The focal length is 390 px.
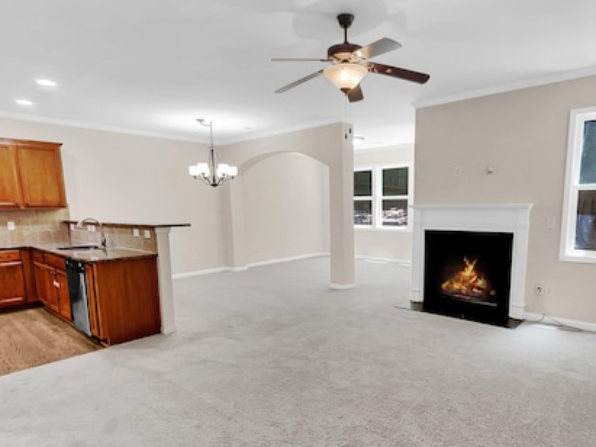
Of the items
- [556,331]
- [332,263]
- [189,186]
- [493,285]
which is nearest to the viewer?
[556,331]

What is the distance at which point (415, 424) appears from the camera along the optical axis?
7.69ft

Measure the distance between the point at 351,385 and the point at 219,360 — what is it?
1.31m

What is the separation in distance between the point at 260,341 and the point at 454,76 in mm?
3572

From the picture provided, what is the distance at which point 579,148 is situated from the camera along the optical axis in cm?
408

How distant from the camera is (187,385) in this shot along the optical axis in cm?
309

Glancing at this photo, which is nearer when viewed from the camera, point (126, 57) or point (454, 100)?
point (126, 57)

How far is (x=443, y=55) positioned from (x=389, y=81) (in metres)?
0.81

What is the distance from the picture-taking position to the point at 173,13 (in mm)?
3068

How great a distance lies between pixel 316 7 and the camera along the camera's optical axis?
291 cm

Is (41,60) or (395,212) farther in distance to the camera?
(395,212)

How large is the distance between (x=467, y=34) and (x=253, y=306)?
4056 millimetres

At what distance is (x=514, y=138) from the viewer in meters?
4.47

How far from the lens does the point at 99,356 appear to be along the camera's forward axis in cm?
381

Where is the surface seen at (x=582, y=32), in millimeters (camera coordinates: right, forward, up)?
(2357, 3166, 1555)

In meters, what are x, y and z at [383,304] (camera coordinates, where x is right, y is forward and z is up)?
(1.25, 5.37, -1.18)

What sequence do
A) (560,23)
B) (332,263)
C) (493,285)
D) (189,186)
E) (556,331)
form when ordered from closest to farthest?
(560,23), (556,331), (493,285), (332,263), (189,186)

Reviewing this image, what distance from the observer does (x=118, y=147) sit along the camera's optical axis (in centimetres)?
714

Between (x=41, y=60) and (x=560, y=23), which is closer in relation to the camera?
(x=560, y=23)

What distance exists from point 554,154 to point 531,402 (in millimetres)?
2895

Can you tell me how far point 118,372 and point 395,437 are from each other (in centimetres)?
247

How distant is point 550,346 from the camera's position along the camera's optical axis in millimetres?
3538

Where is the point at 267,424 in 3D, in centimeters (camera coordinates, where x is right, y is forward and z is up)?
(-19, 245, -133)
